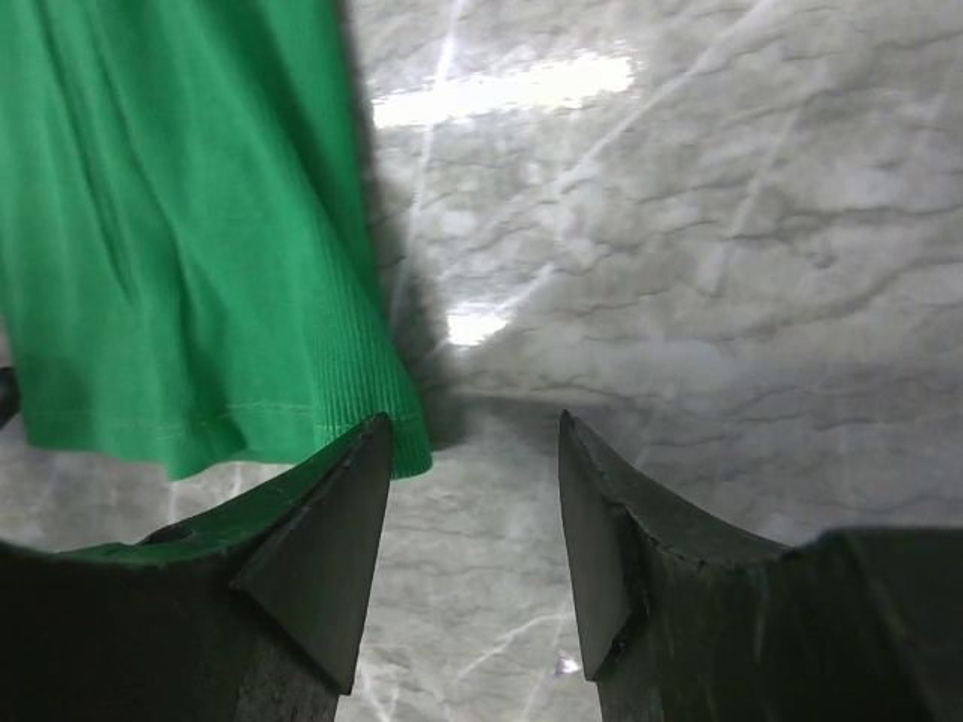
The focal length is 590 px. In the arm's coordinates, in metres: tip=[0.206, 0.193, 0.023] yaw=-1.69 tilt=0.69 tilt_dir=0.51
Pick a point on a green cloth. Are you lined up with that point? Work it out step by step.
Green cloth: pixel (191, 312)
Spot straight below the gripper: (496, 411)
Error right in the image ≈ -0.097 m
Error up in the image ≈ 0.021 m
Image right, in the arm's axes = (cos(yaw), sin(yaw)) = (cos(-1.69), sin(-1.69)) = (-0.119, -0.993)
Image up, in the arm's axes = (-sin(yaw), cos(yaw)) = (0.993, -0.119)
Move = error right × image right + error up × image up = -0.097 × (-0.119, -0.993) + 0.021 × (0.993, -0.119) = (0.032, 0.094) m
Target = tip + move = (0.206, 0.193) + (0.032, 0.094) = (0.238, 0.287) m
Length of the move = √(0.032² + 0.094²) = 0.099 m
Lined up (within 0.02 m)? 0.099 ≥ 0.02, so no
